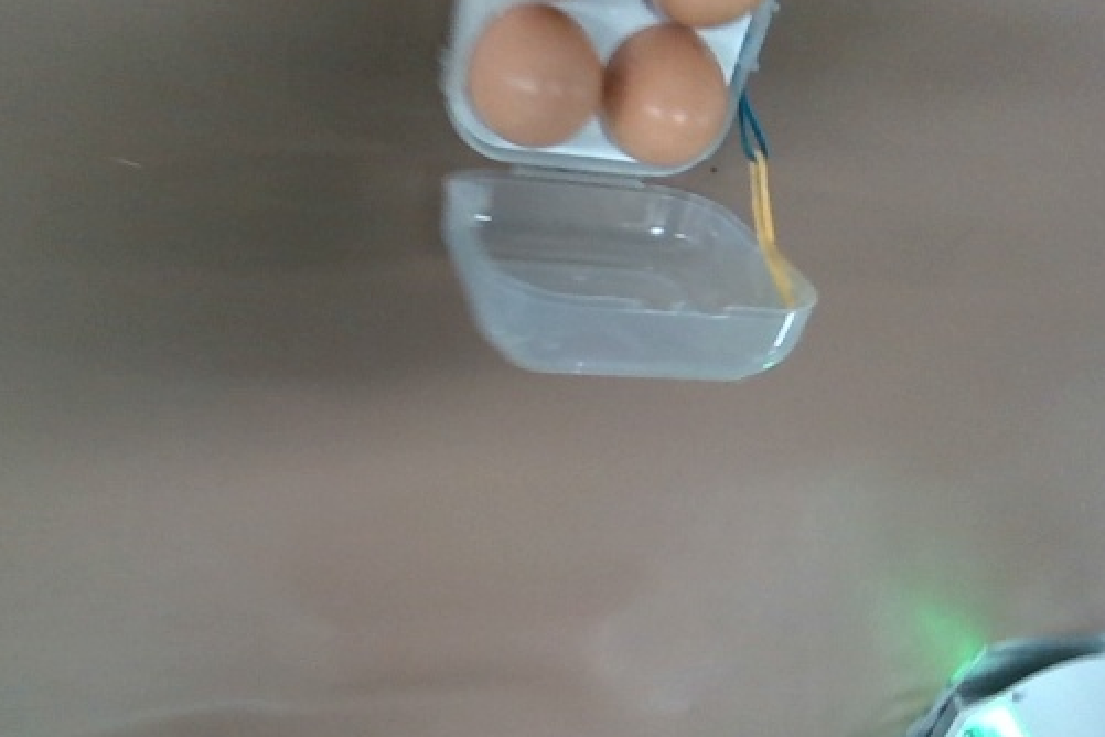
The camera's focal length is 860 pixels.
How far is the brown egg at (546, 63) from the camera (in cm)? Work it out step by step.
True span ~ 4.1 cm
Endpoints: (486, 124), (581, 29)
Span in pixels = sqrt((581 - 486)**2 + (124 - 29)**2) = 134 px
Depth = focal length * true span / span in pixels = 860 * 4.1 / 134 = 26.3 cm
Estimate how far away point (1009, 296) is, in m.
0.43
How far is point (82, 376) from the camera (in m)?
0.36
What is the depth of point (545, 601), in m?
0.53
